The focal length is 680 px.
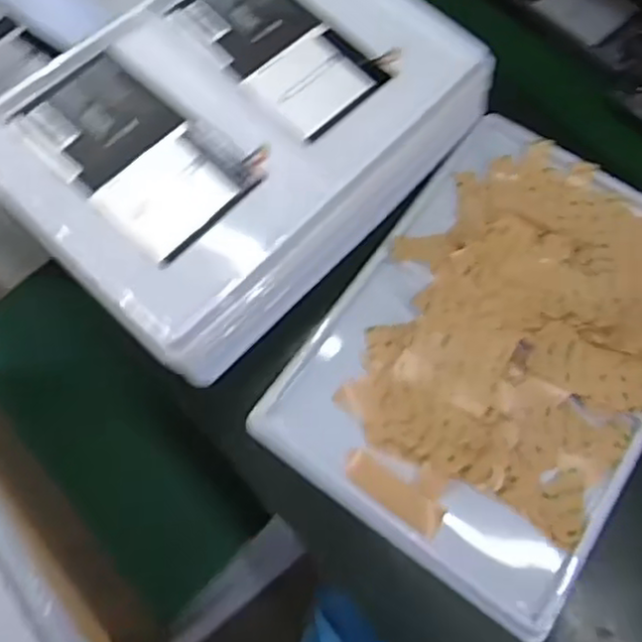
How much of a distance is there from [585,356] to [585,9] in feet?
1.16

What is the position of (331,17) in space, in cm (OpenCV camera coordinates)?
(0.9, -25.0, 53.5)

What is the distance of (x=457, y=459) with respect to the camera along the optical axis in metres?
0.49

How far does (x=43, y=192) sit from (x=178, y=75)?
0.426ft

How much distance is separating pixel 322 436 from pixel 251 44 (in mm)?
307

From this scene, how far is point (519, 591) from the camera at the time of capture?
1.546 ft

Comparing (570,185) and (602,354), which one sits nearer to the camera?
(602,354)

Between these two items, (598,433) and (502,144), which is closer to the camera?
(598,433)

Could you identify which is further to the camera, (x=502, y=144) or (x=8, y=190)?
(x=502, y=144)

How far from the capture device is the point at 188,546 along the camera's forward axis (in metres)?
0.74

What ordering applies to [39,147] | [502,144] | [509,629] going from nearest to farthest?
[509,629], [39,147], [502,144]

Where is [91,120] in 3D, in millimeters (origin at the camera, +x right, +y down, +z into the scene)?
(-167, -151, 519)

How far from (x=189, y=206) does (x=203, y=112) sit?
7.8 cm

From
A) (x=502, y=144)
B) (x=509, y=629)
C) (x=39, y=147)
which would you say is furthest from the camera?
(x=502, y=144)

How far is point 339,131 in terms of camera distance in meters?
0.50

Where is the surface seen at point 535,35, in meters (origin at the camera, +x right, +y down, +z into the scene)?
(0.209, -0.279, 0.613)

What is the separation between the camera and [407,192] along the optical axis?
1.811 ft

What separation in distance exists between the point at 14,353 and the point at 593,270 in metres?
0.61

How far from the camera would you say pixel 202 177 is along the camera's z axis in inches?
19.81

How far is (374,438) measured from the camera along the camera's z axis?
1.664 ft

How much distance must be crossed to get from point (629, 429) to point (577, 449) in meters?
0.04

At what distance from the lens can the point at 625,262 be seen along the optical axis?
0.52 m

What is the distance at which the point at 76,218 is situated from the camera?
494 mm
